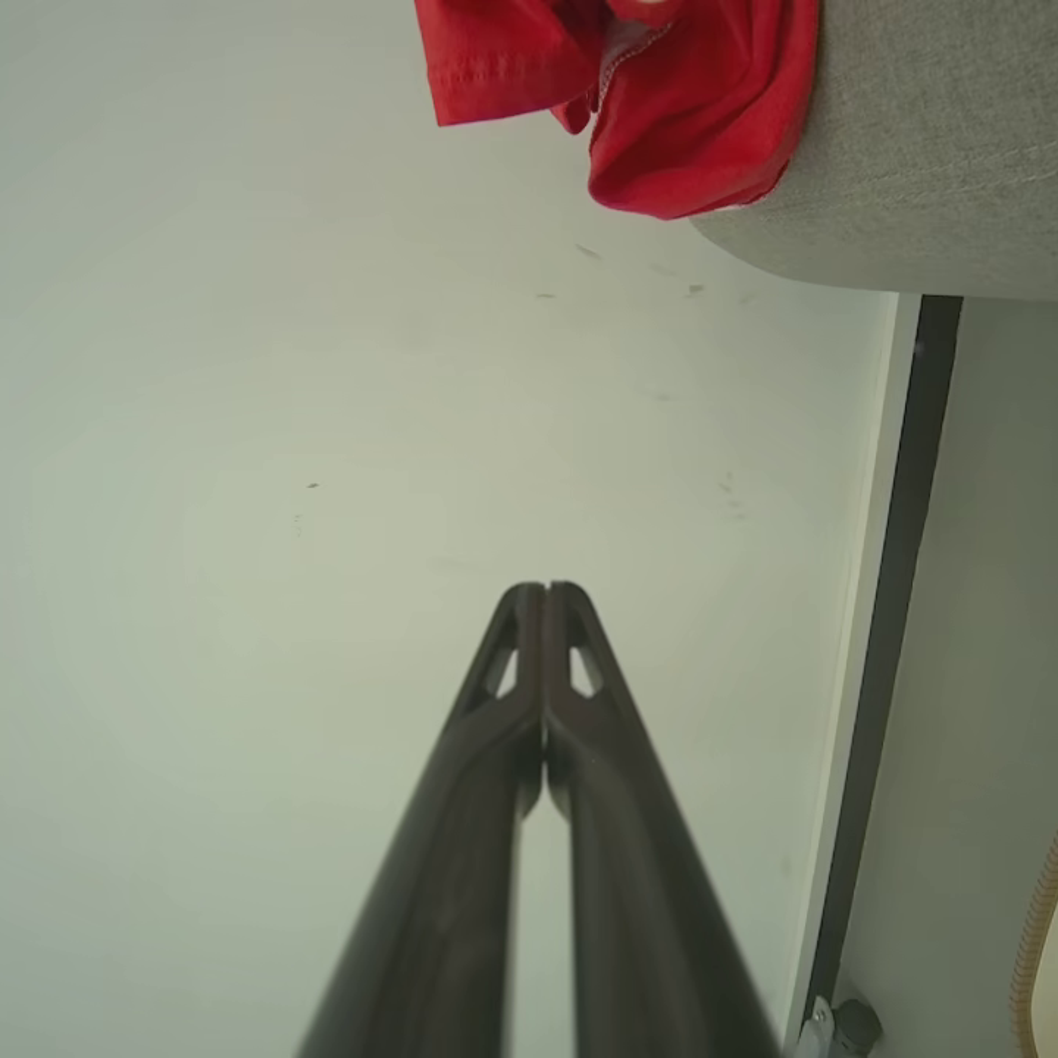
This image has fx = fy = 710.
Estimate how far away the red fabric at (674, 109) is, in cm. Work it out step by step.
Physical span ≈ 12.3 cm
Edge pixels: (435, 109), (805, 109)
Span in the image = 805 − 435 = 370 px
Depth = focal length × physical span / span in the image = 710 × 12.3 / 370 = 23.6 cm
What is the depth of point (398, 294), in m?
0.566
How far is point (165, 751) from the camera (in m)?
0.711
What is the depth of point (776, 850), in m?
0.882
